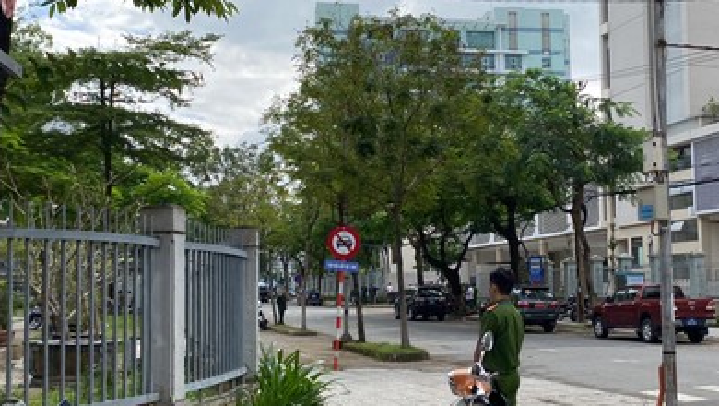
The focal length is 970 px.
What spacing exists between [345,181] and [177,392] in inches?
602

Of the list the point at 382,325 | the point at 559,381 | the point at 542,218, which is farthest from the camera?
the point at 542,218

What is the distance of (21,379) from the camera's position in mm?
7814

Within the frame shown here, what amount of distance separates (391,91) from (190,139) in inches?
304

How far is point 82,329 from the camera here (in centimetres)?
779

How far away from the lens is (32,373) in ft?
24.6

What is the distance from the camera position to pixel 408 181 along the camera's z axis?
76.5ft

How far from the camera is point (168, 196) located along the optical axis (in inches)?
1165

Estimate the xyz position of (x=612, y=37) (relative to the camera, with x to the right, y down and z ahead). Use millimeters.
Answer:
(14998, -9783, 56400)

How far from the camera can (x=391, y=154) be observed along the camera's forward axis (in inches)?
891

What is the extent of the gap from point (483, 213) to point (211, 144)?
13.6 metres

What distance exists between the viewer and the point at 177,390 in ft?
27.5

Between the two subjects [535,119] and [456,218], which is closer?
[535,119]

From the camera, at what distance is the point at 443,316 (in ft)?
150

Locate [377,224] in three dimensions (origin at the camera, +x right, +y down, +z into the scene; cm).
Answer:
(81, 96, 4402)

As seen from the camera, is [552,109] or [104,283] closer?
[104,283]

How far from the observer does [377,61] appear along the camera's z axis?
22777mm

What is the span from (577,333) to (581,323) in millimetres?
3526

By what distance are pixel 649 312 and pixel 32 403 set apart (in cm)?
2192

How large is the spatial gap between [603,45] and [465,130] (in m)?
37.9

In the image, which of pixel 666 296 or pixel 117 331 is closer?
pixel 117 331

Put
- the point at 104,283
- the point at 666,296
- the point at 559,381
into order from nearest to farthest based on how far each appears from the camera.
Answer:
the point at 104,283 < the point at 666,296 < the point at 559,381

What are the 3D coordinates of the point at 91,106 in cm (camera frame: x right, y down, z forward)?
(-690, -250, 2573)
